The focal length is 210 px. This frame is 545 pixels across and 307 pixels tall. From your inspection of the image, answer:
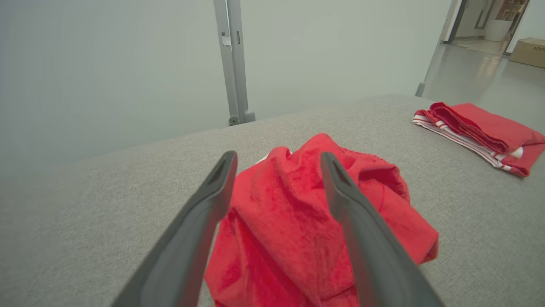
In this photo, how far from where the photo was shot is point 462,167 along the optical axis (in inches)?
11.80

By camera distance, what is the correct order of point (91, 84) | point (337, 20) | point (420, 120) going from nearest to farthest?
point (420, 120) < point (91, 84) < point (337, 20)

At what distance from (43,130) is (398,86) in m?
1.38

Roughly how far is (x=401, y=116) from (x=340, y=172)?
43.7cm

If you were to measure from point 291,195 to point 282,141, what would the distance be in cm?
20.5

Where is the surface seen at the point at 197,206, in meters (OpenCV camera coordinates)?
(-0.026, 0.021, 0.072)

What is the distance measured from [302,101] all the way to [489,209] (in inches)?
26.70

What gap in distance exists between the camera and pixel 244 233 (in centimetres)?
16.9

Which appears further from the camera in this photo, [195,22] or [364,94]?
[364,94]

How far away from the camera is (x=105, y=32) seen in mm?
493

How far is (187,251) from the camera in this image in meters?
0.06

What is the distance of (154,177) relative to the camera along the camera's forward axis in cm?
28.5

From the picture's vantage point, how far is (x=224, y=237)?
0.647 feet

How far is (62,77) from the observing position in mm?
498

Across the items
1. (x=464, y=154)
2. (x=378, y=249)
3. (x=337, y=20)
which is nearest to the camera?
(x=378, y=249)

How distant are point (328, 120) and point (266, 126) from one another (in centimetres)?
12.7

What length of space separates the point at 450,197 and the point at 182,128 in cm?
69.2

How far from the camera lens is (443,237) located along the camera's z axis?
0.21 m

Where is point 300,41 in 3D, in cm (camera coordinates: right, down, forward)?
(9.9, -36.0, 71.8)

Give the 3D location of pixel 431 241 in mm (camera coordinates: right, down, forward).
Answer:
(110, 66, 138)

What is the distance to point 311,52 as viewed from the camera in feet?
2.47

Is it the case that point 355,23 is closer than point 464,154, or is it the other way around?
point 464,154

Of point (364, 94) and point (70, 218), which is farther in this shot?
point (364, 94)
